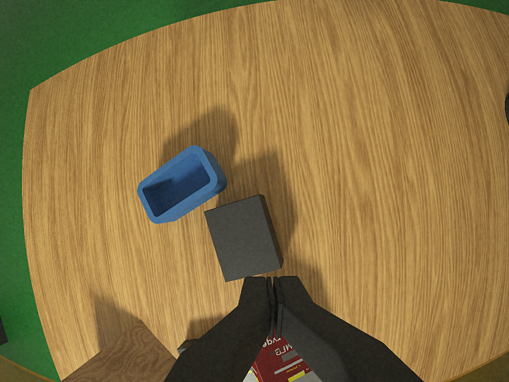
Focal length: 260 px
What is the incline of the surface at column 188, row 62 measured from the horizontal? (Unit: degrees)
about 0 degrees
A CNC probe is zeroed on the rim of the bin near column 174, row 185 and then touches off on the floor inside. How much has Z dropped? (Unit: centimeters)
about 3.0 cm
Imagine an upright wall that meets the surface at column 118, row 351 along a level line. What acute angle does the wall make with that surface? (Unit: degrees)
about 53 degrees
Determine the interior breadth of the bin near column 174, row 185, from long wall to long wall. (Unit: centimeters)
about 3.9 cm
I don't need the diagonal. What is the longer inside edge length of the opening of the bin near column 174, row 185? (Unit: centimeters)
about 7.9 cm
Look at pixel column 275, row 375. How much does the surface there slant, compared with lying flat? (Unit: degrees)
about 30 degrees
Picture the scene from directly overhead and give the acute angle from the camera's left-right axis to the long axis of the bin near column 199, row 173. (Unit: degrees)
about 31 degrees
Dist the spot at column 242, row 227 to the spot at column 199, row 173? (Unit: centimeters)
about 8.8 cm
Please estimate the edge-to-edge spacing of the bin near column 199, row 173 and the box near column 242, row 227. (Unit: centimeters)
about 1.4 cm
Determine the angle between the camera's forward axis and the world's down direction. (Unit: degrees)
about 10 degrees
